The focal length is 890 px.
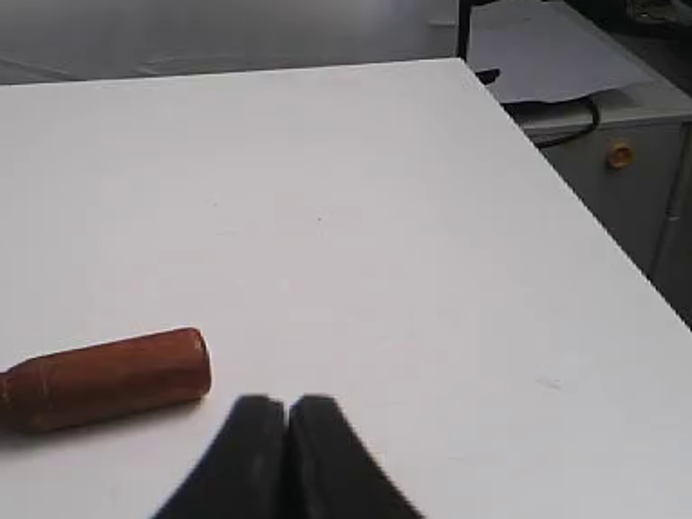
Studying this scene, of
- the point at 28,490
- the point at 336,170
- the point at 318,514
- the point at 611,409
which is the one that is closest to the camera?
the point at 318,514

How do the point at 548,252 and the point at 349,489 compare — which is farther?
the point at 548,252

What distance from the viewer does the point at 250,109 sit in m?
0.662

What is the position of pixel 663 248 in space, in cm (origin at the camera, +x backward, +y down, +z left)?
(-127.3, -1.5, -43.5)

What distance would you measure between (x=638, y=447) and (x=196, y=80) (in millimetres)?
457

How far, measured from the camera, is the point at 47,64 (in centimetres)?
76.4

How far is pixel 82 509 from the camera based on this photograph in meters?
0.337

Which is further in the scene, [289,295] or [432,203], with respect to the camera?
[432,203]

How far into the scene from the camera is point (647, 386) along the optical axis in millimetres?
421

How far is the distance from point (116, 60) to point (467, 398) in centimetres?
51.0

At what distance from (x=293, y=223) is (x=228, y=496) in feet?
1.446

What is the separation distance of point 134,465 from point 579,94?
90.2cm

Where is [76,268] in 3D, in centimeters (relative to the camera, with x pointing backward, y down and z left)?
(-47.3, 0.5, 14.6)

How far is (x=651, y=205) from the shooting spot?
4.031 ft

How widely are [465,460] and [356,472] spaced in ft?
0.951

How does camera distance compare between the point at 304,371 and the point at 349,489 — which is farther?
the point at 304,371

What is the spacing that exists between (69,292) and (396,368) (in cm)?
17.4

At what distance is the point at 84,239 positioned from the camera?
49.7cm

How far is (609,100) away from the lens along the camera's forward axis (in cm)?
118.4

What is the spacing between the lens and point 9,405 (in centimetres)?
35.0

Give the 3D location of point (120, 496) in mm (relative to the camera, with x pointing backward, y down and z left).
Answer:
(-343, 93, 88)

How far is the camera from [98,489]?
1.135 ft

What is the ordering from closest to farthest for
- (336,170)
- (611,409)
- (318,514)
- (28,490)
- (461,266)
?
(318,514)
(28,490)
(611,409)
(461,266)
(336,170)
